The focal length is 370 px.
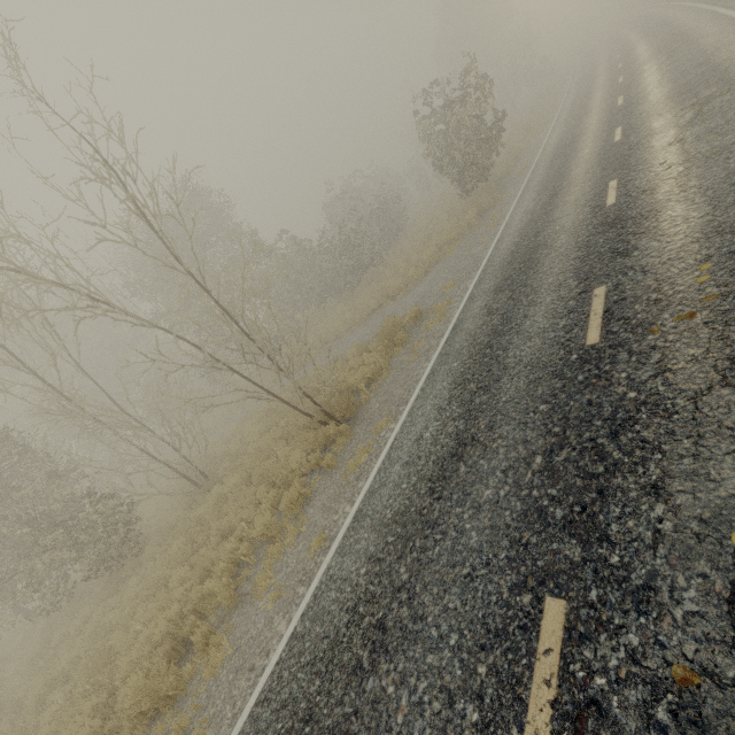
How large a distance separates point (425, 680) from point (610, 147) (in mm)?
14121

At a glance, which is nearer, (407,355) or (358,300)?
(407,355)

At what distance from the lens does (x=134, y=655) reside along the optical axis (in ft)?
22.9

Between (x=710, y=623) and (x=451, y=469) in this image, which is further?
(x=451, y=469)

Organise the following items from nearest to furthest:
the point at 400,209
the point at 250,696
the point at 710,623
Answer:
the point at 710,623, the point at 250,696, the point at 400,209

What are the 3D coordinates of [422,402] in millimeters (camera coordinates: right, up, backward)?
(1107, -711, -7457)

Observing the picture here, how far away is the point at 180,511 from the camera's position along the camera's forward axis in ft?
41.1

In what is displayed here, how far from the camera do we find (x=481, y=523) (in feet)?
13.9

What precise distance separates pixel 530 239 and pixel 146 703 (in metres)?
12.8

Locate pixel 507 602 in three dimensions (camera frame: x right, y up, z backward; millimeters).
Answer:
(1290, -2171, -3396)

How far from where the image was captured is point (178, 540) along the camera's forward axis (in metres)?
10.8

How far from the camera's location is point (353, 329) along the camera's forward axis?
1858cm

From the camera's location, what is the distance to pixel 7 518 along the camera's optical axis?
11852 millimetres

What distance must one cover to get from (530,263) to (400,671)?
8.37m

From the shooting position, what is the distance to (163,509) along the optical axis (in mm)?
15289

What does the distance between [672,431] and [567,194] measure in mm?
9462

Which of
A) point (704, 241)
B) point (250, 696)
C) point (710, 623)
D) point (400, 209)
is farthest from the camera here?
point (400, 209)

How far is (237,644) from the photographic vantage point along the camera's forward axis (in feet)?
19.6

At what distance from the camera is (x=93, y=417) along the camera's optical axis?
10961 mm

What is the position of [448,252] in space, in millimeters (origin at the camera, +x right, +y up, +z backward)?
(3482, 4964, -15805)

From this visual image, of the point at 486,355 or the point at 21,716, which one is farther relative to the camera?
the point at 21,716

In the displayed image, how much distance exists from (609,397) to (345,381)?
28.5 feet

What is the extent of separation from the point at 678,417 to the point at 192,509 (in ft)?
47.1
